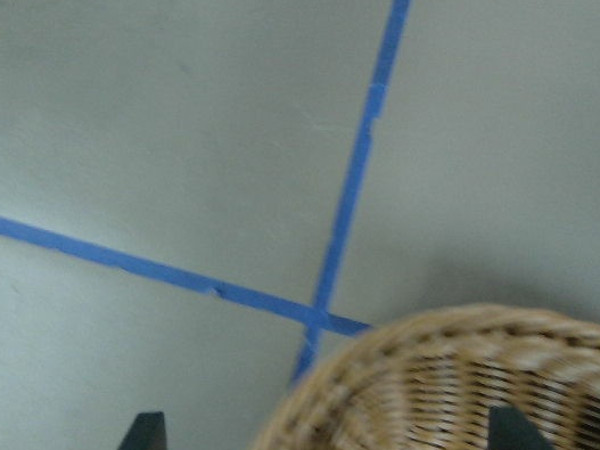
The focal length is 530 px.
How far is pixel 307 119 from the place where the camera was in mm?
301

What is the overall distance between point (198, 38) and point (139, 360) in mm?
186

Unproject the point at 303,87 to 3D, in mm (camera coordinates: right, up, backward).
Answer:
(2, 78, -300)

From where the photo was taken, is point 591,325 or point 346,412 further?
point 346,412

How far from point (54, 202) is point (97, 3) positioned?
11.4 centimetres

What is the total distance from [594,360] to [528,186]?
107mm

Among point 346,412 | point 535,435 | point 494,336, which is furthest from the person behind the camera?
point 346,412

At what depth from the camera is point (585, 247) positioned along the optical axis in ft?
1.02

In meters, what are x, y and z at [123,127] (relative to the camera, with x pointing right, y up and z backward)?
(-0.100, 0.055, -0.297)

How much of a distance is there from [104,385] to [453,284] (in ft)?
0.69

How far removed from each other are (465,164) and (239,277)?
144 mm

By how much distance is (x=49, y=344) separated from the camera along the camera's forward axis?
299 mm

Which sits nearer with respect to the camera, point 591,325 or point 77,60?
point 591,325

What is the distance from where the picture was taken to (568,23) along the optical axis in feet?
1.00

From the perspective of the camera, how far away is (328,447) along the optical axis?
0.29m

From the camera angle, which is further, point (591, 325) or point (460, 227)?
point (460, 227)

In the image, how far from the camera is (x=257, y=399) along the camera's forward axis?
0.30m

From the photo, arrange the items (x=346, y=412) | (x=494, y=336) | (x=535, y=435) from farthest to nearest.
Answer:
(x=346, y=412) → (x=494, y=336) → (x=535, y=435)

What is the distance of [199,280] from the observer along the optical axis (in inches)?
11.86

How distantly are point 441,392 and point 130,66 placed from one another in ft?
0.82

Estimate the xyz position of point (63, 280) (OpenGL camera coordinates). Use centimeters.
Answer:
(-13.5, -3.2, -29.8)

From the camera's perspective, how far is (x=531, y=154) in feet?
1.01

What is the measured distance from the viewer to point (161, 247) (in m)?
0.30
